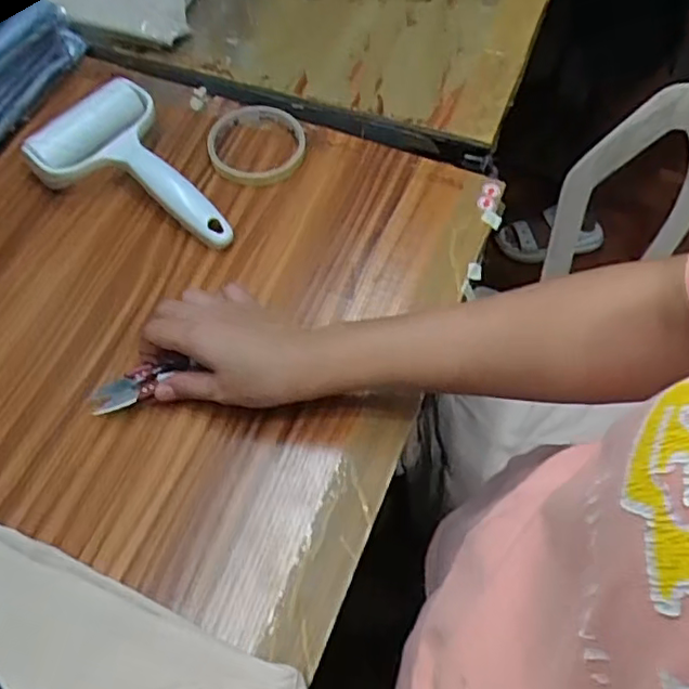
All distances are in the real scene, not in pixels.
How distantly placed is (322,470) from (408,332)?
4.63 inches

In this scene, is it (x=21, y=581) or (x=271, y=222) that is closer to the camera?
(x=21, y=581)

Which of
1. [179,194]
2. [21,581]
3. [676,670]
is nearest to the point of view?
[676,670]

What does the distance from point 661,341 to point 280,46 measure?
50.4 cm

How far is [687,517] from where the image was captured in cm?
16.3

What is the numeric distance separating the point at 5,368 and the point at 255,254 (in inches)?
9.35

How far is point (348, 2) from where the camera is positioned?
2.274 ft

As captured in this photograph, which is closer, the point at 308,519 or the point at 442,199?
the point at 308,519

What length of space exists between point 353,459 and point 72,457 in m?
0.191

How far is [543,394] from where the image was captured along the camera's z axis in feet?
1.298

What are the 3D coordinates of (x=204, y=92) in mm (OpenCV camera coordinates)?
(-134, -241, 628)

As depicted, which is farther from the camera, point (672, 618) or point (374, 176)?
point (374, 176)

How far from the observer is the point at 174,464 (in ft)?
1.486

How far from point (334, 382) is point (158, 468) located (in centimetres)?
13.8

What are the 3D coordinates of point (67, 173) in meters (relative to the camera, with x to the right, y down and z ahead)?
(-0.222, -0.137, 0.526)

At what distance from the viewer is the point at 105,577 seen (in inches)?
16.03

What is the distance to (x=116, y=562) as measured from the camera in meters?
0.421

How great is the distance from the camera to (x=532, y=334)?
0.378 m

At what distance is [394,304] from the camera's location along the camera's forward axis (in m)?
0.517

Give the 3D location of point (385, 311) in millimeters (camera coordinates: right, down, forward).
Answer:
(32, -26, 519)

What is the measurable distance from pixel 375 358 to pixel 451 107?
29.3cm

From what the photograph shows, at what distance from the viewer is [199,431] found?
18.25 inches

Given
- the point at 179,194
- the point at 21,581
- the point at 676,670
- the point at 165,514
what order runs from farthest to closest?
the point at 179,194
the point at 165,514
the point at 21,581
the point at 676,670
